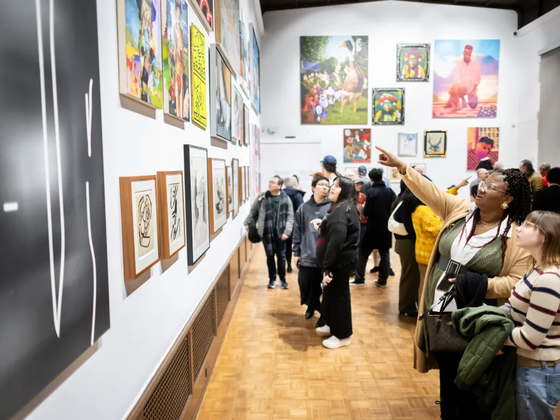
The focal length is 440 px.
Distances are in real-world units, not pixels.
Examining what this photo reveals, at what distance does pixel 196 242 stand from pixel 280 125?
1038 cm

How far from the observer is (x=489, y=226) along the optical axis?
2.72 metres

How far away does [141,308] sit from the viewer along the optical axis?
2432mm

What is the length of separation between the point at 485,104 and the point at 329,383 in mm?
12216

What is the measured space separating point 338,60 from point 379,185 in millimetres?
7725

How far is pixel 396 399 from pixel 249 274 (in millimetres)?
4931

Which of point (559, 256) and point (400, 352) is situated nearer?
point (559, 256)

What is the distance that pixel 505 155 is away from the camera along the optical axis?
13679 mm

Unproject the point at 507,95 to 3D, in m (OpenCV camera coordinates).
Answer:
(7.15, -3.59, 13.52)

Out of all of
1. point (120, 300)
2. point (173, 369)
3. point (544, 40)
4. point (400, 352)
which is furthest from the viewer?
point (544, 40)

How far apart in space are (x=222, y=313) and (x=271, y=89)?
31.5ft

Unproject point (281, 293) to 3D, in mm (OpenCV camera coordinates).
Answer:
(21, 1364, 7154)

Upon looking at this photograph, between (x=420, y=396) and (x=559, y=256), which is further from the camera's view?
(x=420, y=396)

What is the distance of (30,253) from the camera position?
127 centimetres

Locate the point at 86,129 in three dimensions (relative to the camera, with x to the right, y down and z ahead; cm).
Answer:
(-72, -30, 166)

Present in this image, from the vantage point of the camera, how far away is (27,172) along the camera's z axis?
1254 mm

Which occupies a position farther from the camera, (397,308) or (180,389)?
(397,308)

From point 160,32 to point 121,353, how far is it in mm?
1878

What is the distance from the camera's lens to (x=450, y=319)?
2.64 m

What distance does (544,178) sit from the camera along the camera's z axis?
9838 mm

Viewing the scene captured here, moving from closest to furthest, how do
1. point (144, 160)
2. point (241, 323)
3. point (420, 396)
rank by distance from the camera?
point (144, 160), point (420, 396), point (241, 323)

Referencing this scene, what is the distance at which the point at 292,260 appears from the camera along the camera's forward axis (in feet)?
32.9

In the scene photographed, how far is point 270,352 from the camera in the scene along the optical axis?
4.86 meters
